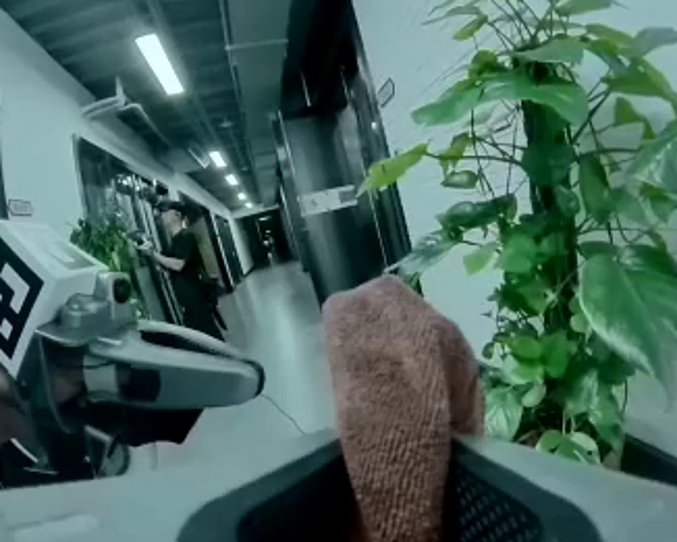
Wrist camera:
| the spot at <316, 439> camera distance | 3.4 in |
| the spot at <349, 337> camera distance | 4.0 in |
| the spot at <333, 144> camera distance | 135.0 in |
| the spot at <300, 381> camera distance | 93.8 in |
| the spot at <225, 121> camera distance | 168.1 in |
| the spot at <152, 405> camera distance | 7.3 in |
